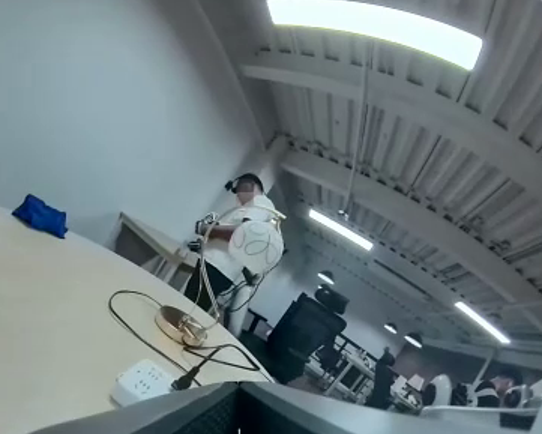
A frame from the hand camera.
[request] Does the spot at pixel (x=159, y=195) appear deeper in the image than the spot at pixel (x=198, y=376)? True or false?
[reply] true
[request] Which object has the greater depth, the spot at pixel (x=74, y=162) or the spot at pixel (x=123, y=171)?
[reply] spot at pixel (x=123, y=171)
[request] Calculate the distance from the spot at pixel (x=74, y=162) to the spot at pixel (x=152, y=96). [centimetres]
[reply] 75
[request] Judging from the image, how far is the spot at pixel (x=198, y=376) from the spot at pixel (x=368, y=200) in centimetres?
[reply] 278
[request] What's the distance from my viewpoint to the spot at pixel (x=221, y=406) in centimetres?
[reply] 7
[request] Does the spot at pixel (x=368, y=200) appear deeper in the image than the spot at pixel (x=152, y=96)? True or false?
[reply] true
